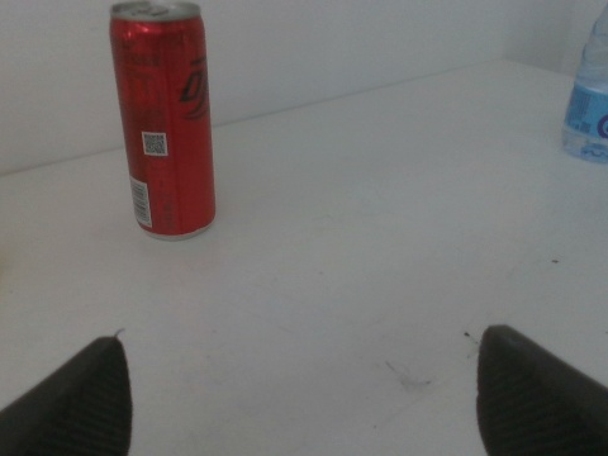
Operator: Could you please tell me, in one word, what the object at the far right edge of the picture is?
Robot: Bottle
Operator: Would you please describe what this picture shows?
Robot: A tall red drink can and a partly visible plastic bottle stand on a white surface, with two dark gripper fingers in the lower corners.
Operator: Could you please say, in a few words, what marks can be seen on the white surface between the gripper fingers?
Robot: Small dark scuffs and specks
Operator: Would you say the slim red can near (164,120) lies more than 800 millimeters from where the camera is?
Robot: no
